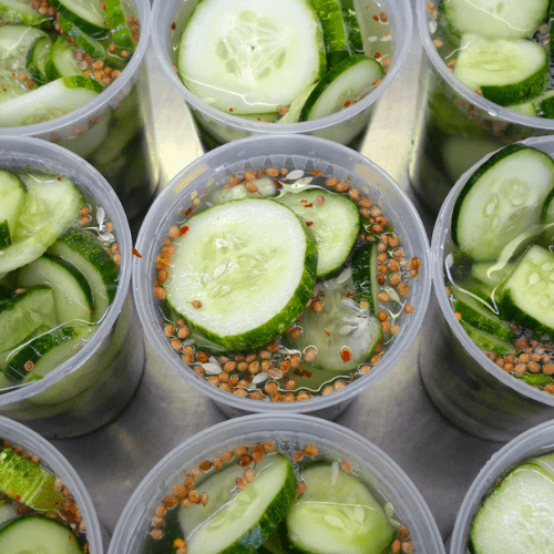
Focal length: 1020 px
the clear plastic cup at pixel <297, 160> grip opening - 11.8 cm.
the cucumber slice at pixel <243, 272> width, estimated - 5.7 cm.
